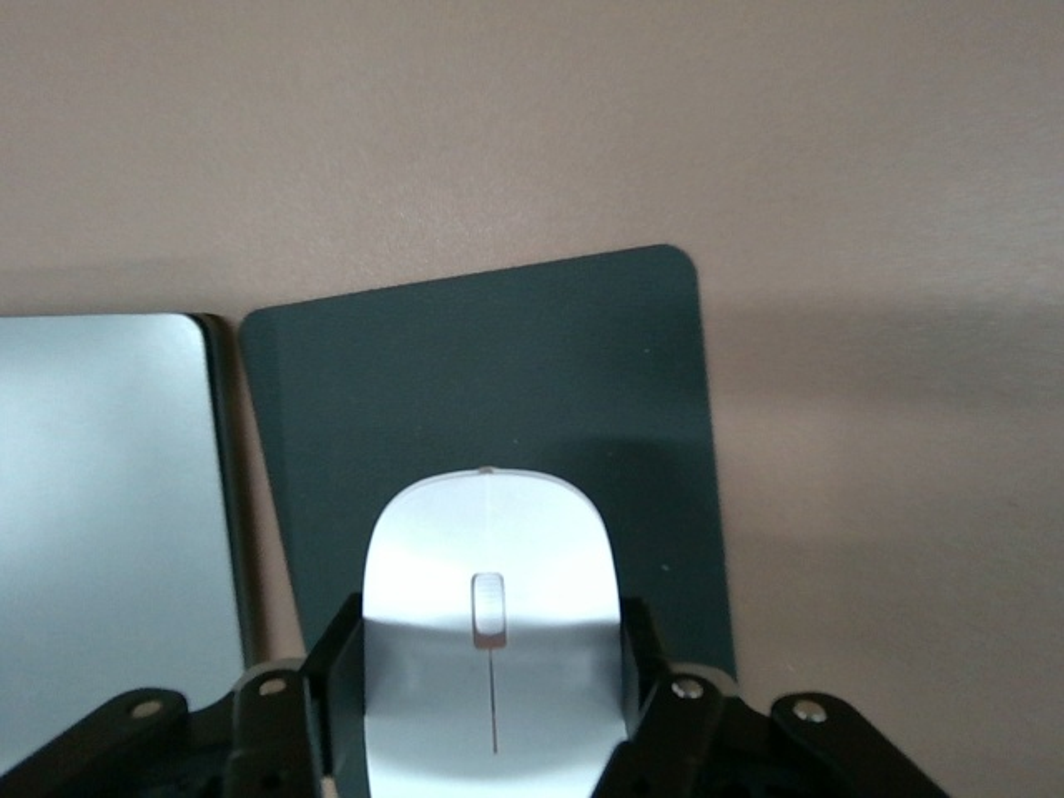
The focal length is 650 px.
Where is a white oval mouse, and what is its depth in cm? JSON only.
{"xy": [492, 605], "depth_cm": 13.3}
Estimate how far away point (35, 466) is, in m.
0.250
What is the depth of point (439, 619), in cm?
13.3
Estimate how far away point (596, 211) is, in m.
0.205
